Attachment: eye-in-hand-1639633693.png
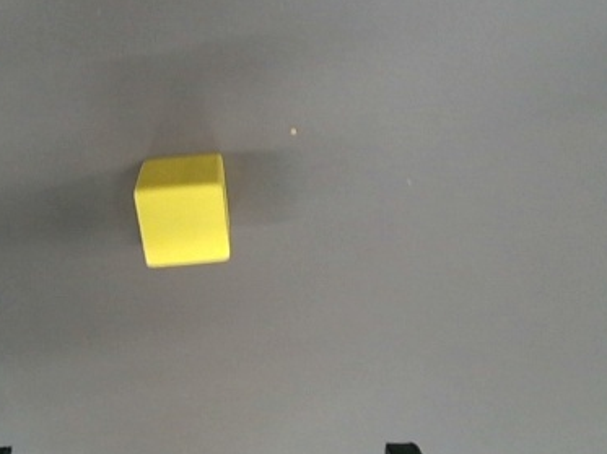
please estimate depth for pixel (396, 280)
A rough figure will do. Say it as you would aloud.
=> forty-five centimetres
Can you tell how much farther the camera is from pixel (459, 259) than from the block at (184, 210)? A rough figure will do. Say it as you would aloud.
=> nine centimetres
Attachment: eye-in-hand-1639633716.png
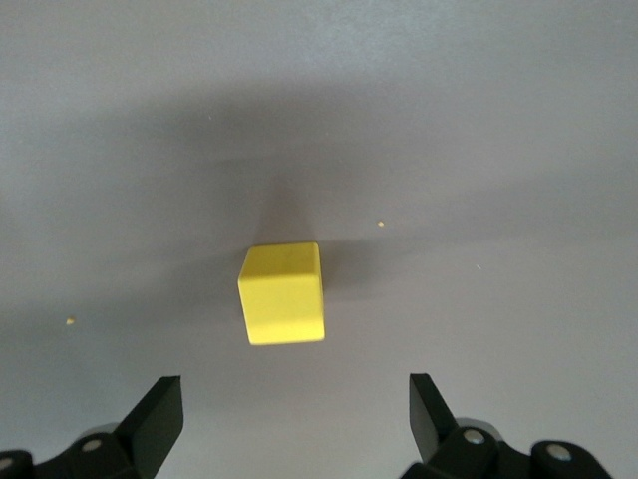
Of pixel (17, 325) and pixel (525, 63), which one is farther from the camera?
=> pixel (17, 325)
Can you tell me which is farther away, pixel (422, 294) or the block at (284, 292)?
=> pixel (422, 294)
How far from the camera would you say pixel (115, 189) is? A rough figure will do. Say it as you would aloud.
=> twenty-six centimetres
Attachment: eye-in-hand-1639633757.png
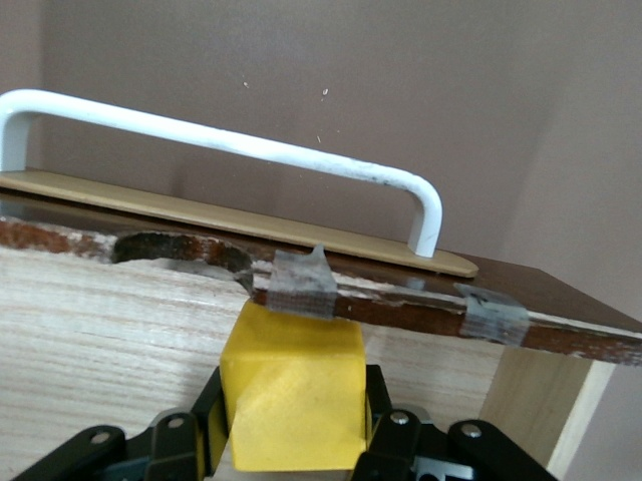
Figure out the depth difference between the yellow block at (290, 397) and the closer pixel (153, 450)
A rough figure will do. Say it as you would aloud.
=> four centimetres
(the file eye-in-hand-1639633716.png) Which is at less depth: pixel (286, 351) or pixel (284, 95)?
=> pixel (284, 95)
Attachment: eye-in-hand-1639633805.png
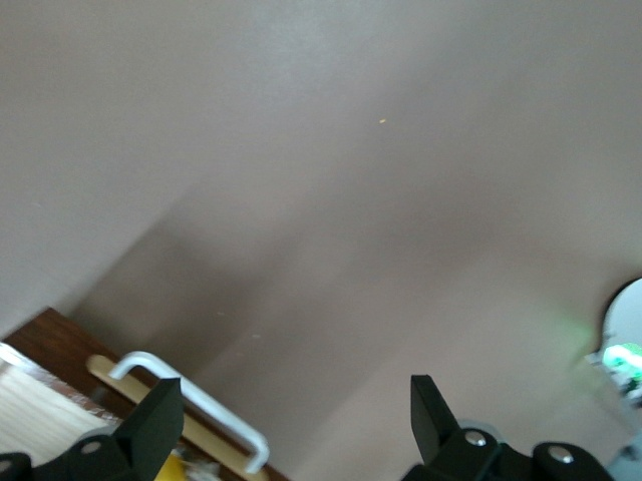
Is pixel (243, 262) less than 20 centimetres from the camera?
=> no
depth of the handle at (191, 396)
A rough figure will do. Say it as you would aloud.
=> thirty-five centimetres
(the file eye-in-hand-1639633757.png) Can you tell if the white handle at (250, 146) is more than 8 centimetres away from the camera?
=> yes
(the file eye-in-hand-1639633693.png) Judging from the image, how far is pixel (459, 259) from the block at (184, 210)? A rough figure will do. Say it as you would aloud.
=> twenty centimetres
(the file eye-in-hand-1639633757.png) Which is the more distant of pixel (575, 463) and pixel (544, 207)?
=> pixel (575, 463)
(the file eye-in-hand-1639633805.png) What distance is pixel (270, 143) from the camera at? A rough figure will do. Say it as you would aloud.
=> forty-six centimetres
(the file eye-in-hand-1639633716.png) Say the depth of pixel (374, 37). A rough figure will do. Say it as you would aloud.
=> twenty-three centimetres
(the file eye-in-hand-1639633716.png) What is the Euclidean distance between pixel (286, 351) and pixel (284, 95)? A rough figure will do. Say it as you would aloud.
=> twenty centimetres
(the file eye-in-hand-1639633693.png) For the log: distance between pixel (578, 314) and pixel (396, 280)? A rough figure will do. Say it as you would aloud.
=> fourteen centimetres
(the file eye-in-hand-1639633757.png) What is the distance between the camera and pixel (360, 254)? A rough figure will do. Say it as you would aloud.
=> fourteen centimetres
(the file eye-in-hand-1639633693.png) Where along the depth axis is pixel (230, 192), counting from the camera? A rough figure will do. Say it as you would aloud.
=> forty-one centimetres
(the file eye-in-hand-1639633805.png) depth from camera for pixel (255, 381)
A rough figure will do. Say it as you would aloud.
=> fifty-three centimetres
